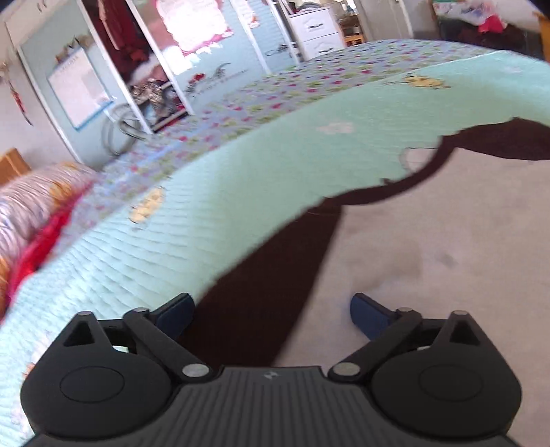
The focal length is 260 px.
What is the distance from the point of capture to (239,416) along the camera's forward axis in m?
0.04

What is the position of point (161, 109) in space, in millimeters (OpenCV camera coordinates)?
(-885, -1007, 1778)

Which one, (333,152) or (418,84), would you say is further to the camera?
(418,84)

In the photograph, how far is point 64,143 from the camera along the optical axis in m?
1.57

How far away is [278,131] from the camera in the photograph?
0.42 m

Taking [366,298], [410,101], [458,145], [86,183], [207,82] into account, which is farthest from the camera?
[207,82]

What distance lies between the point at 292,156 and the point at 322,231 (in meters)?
0.17

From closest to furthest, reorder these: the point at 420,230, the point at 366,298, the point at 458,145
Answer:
the point at 366,298 → the point at 420,230 → the point at 458,145

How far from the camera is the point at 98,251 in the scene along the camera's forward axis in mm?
388

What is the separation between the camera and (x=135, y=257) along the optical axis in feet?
1.02

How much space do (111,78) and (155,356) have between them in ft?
7.26

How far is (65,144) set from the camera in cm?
158.1

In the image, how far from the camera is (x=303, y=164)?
0.30 metres

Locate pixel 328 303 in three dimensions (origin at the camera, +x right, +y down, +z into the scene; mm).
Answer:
(36, 43, 151)

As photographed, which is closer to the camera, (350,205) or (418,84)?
(350,205)

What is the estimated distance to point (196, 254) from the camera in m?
0.26

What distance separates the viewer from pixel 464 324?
0.219 feet

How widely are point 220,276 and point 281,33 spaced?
2.12m

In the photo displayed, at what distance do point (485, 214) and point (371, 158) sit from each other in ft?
0.49

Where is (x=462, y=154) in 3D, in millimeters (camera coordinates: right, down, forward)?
(183, -75, 185)

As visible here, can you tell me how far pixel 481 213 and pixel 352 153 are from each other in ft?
0.56

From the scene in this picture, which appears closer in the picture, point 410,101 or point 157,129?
point 410,101

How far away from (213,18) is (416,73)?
1732 millimetres
